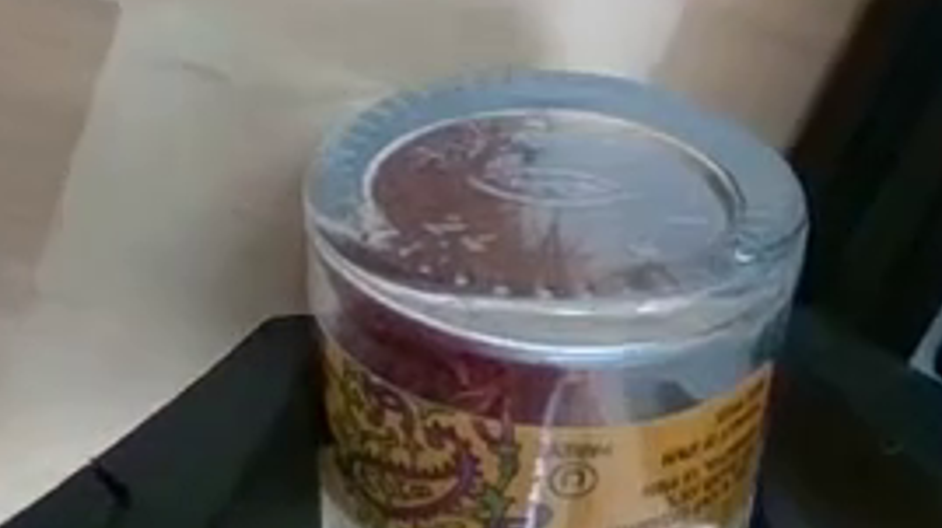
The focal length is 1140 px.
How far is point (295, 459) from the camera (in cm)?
8.8
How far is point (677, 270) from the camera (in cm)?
8.5
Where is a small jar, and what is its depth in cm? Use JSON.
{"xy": [551, 218], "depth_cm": 9.0}
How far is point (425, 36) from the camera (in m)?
0.11
